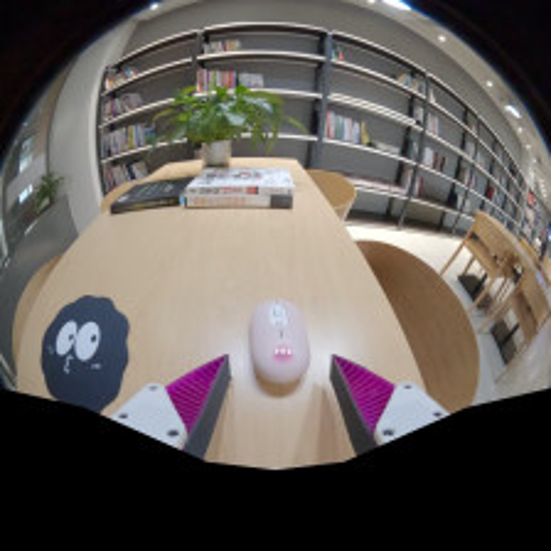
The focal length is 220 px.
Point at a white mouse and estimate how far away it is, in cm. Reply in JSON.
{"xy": [279, 348], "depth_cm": 19.0}
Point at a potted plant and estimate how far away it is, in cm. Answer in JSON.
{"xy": [215, 116], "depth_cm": 47.1}
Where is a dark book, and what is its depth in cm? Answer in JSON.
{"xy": [168, 193], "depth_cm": 49.7}
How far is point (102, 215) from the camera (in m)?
0.48
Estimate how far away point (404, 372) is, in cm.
20.5
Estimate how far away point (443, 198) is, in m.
2.20
